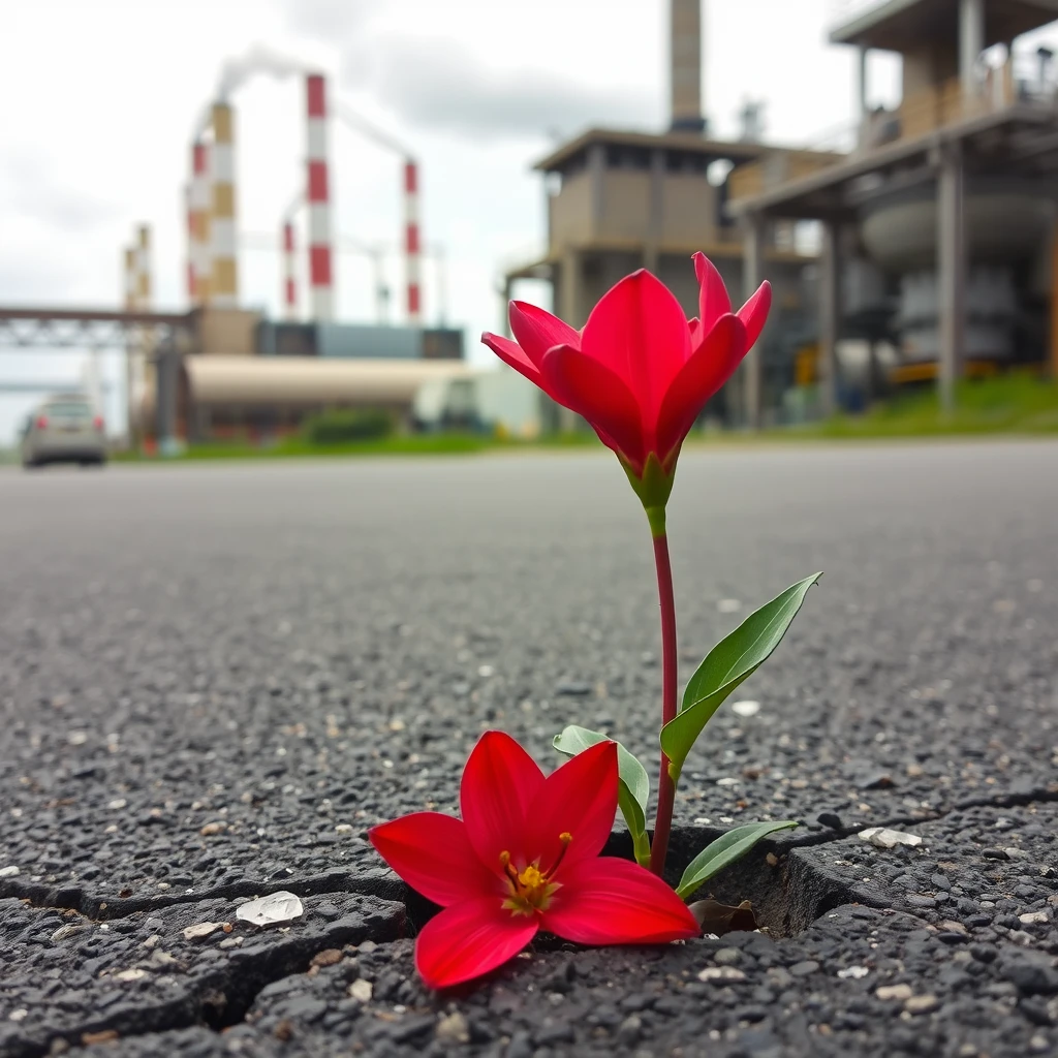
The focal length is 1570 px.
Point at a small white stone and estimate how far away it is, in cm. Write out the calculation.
Position in the image: (889, 837)
Endpoints: (858, 835), (922, 841)
Span in pixels = √((922 − 858)² + (841 − 835)²) = 64 px
Physical span ≈ 1.5 cm
Distance = focal length × physical span ÷ span in pixels = 1570 × 1.5 ÷ 64 = 36.8 cm
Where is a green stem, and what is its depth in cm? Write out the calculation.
Position in the image: (666, 692)
Endpoints: (663, 511), (663, 873)
Span in pixels = 873 − 511 = 362 px
Physical span ≈ 6.9 cm
Distance = focal length × physical span ÷ span in pixels = 1570 × 6.9 ÷ 362 = 29.9 cm
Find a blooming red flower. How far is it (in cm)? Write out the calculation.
Position in the image: (526, 865)
Endpoints: (383, 858), (672, 890)
Span in pixels = √((672 − 383)² + (890 − 858)²) = 291 px
Physical span ≈ 5.4 cm
Distance = focal length × physical span ÷ span in pixels = 1570 × 5.4 ÷ 291 = 29.1 cm
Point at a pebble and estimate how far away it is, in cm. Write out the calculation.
Position in the image: (271, 909)
Endpoints: (235, 914), (302, 906)
Span in pixels = √((302 − 235)² + (914 − 906)²) = 67 px
Physical span ≈ 1.4 cm
Distance = focal length × physical span ÷ span in pixels = 1570 × 1.4 ÷ 67 = 32.8 cm
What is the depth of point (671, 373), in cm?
28.4
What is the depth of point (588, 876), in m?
0.290
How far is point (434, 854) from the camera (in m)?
0.288
